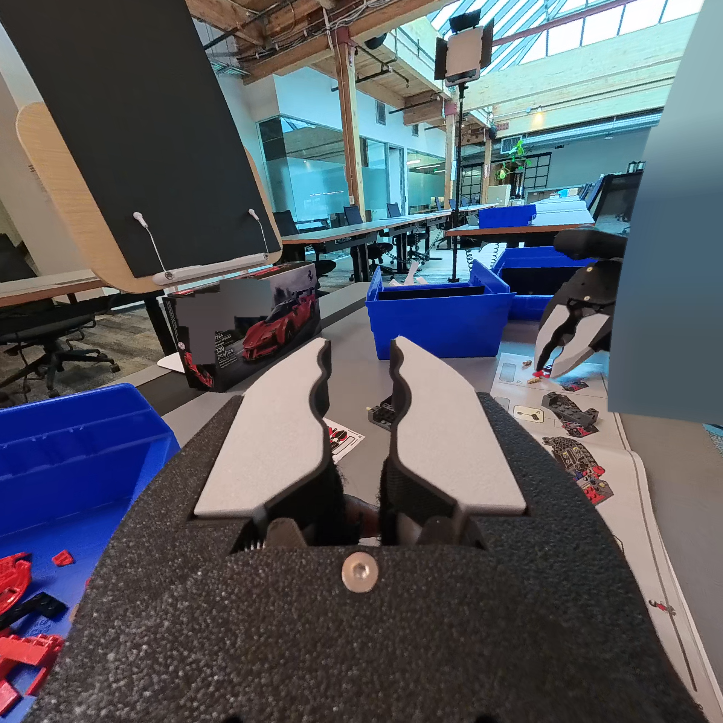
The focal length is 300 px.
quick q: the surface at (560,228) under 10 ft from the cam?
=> Yep
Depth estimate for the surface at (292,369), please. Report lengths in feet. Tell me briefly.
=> Around 0.3 ft.
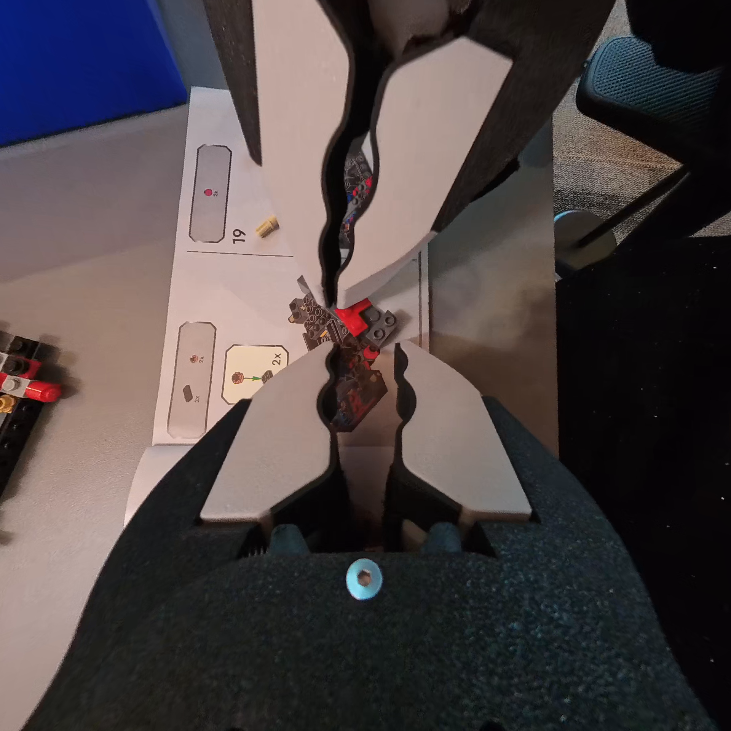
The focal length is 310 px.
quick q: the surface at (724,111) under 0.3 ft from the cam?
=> Nope
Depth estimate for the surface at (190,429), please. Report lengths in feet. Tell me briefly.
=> Around 0.5 ft.
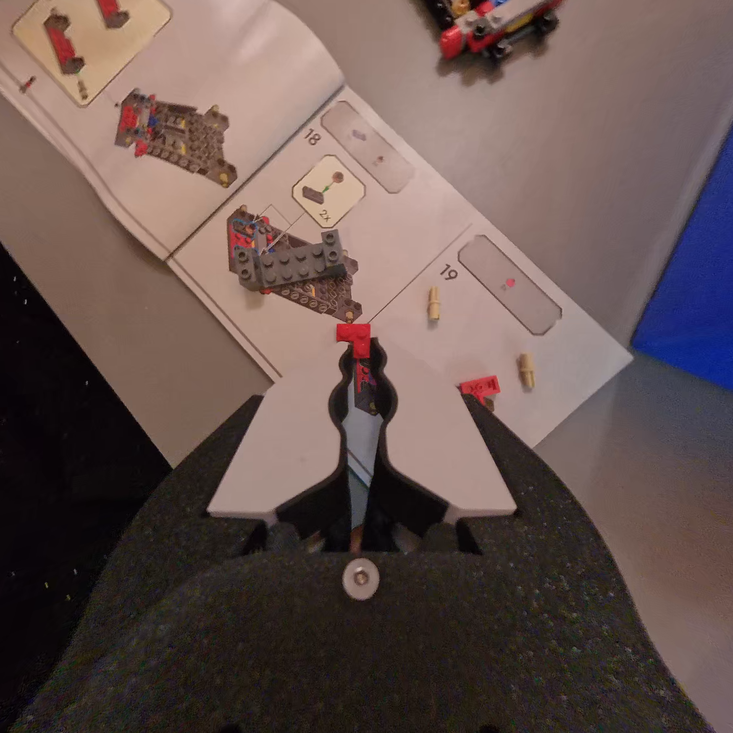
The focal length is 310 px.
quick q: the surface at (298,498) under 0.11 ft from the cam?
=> Nope
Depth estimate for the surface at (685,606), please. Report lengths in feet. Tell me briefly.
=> Around 0.4 ft.
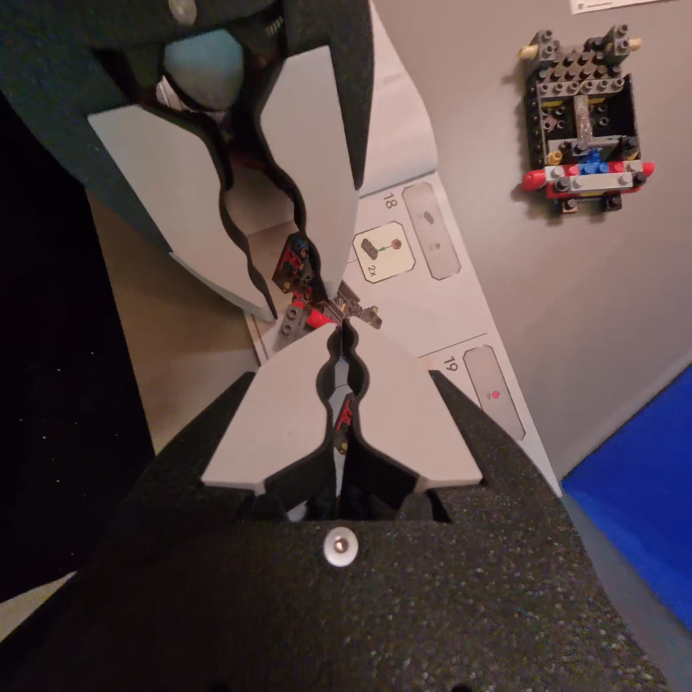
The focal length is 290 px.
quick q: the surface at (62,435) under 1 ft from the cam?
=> Yep
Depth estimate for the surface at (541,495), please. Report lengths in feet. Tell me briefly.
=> Around 0.2 ft.
